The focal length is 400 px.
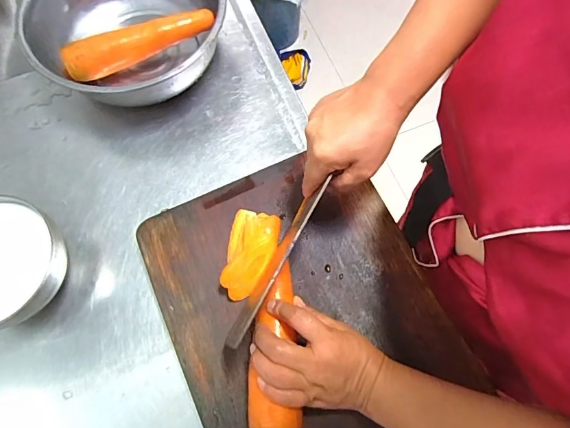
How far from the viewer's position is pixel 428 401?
1.032 ft

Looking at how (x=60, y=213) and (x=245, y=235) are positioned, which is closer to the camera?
(x=245, y=235)

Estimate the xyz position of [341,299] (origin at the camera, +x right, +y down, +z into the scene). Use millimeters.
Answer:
(62, 94, 427)

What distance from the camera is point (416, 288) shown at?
1.426ft

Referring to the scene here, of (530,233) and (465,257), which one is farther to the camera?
(465,257)

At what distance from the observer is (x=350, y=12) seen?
180.8cm

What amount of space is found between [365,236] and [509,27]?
25.9 centimetres

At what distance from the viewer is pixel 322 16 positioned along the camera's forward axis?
177.5cm

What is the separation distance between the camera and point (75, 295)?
481 millimetres

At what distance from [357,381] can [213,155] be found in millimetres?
337

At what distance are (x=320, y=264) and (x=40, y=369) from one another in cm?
33.4

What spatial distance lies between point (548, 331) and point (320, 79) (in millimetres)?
1580

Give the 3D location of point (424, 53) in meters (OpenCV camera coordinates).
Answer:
(0.111, -0.126, 0.314)

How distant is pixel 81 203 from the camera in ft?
1.712

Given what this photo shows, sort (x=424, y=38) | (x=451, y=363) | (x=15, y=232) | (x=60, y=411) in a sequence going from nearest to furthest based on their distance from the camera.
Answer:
(x=424, y=38)
(x=451, y=363)
(x=60, y=411)
(x=15, y=232)

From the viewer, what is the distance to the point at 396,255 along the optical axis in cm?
44.4

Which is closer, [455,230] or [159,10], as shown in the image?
[455,230]

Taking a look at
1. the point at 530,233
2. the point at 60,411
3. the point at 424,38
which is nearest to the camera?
the point at 530,233

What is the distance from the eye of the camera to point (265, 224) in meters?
0.441

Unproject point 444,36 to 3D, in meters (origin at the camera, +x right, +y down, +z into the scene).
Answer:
(0.125, -0.139, 0.311)

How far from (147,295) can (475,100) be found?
399 millimetres

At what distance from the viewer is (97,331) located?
0.464 meters

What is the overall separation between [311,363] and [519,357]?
0.554ft
